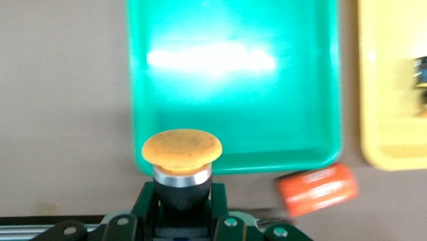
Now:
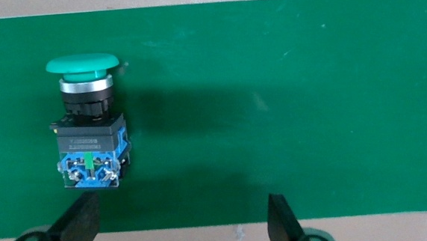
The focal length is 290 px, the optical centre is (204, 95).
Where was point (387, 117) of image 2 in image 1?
out of view
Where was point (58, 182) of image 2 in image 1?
out of view
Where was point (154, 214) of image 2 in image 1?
out of view
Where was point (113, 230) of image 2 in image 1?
out of view
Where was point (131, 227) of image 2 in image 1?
out of view
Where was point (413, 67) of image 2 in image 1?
out of view
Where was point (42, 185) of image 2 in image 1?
out of view
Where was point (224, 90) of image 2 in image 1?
out of view
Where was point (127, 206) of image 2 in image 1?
out of view
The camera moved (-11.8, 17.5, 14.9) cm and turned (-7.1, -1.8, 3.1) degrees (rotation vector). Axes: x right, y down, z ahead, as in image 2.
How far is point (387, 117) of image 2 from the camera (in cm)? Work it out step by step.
In image 1: out of view, so can't triangulate
Depth ≈ 18.6 cm
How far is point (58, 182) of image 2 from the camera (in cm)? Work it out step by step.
In image 1: out of view, so can't triangulate
Depth ≈ 19.1 cm
